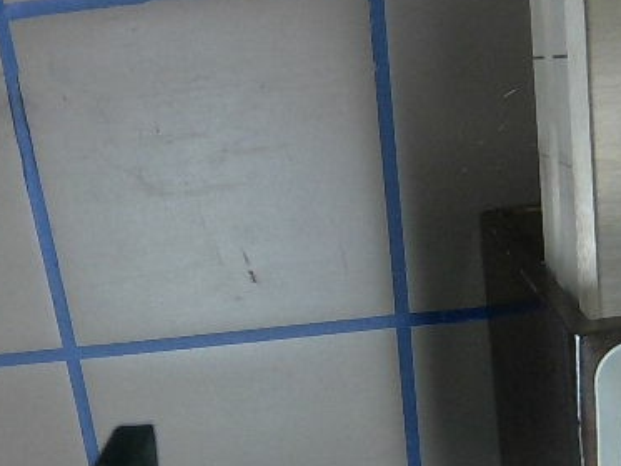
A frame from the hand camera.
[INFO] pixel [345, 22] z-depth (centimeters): 49
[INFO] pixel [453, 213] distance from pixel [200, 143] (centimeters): 18
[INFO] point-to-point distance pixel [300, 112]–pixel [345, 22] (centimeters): 6
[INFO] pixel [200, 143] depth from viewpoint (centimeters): 51
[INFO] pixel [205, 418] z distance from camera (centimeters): 55
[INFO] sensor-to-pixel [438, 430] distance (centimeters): 55
